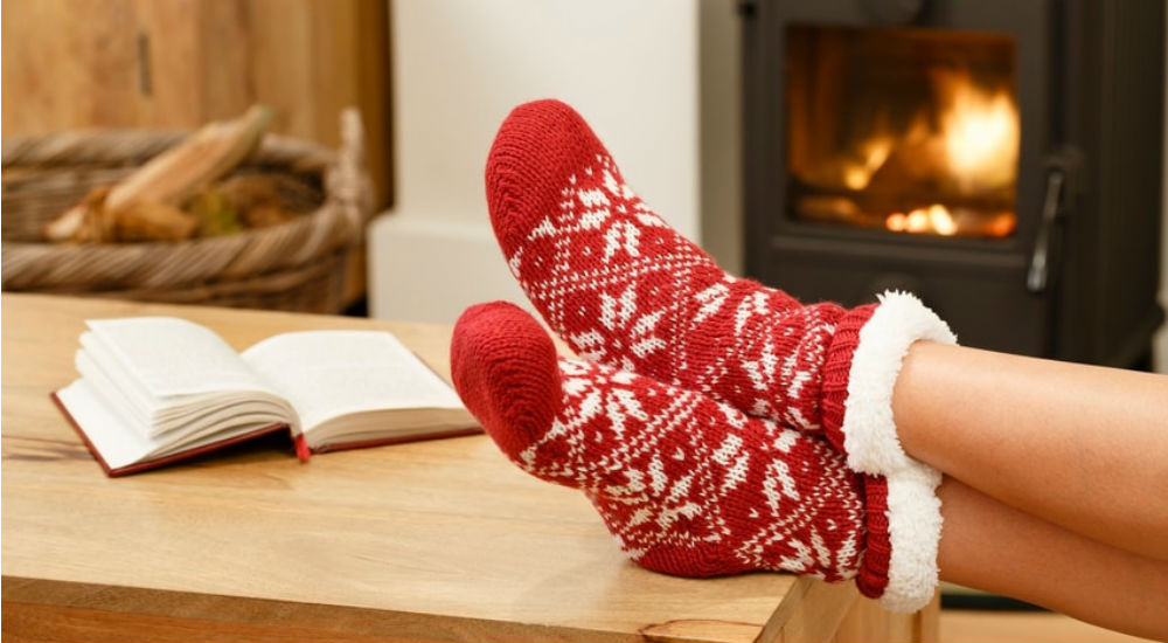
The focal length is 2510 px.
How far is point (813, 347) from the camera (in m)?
1.645
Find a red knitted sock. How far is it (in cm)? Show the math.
Position in the image: (679, 464)
Edge pixels: (451, 359), (931, 583)
Apparent size = √((931 − 451)² + (583 − 359)²) = 530 px
Actual size ≈ 34.4 cm
Distance from the camera = focal length × actual size ÷ apparent size = 2510 × 34.4 ÷ 530 = 162.9 cm
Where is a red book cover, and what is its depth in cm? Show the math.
Position in the image: (242, 438)
Edge pixels: (88, 446), (480, 431)
Apparent size = √((480 − 88)² + (446 − 431)²) = 392 px
Actual size ≈ 28.5 cm
Distance from the camera = focal length × actual size ÷ apparent size = 2510 × 28.5 ÷ 392 = 182.5 cm
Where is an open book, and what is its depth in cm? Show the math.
Position in the image: (245, 391)
Edge pixels: (53, 394), (456, 394)
Apparent size = 456 − 53 = 403 px
Actual size ≈ 30.1 cm
Distance from the camera = focal length × actual size ÷ apparent size = 2510 × 30.1 ÷ 403 = 187.5 cm
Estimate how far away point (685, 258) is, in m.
1.755
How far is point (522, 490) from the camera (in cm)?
179.4
